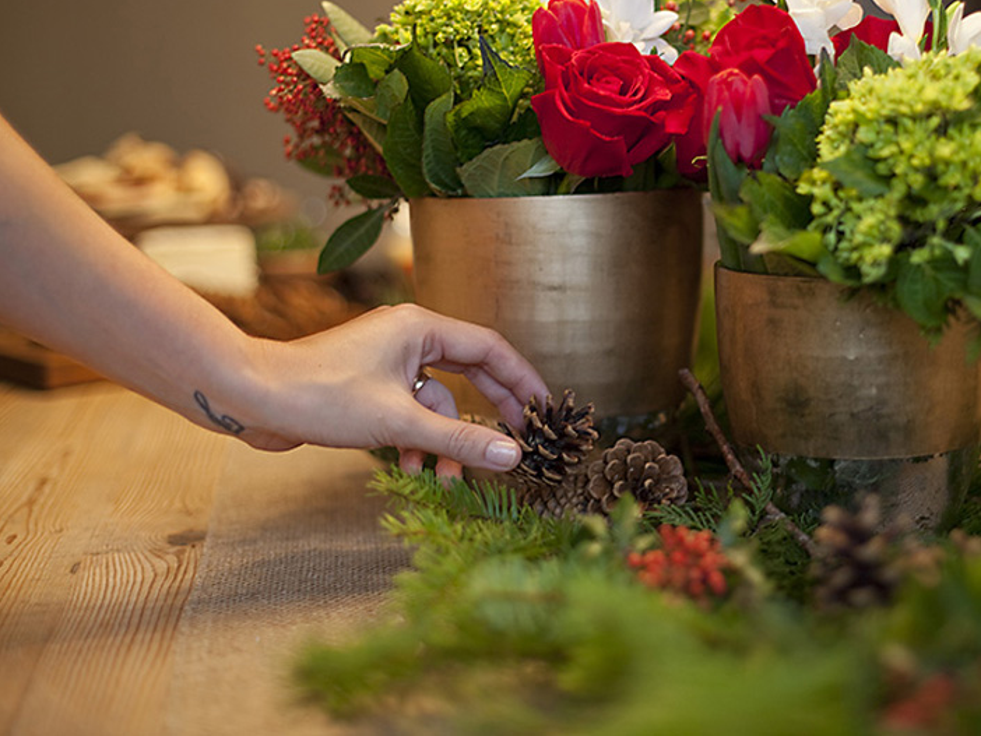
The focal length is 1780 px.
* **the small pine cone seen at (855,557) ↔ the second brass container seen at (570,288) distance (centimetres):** 26.9
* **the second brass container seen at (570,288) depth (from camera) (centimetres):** 91.7
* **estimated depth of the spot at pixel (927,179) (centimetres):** 77.9
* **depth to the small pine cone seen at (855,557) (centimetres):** 70.3
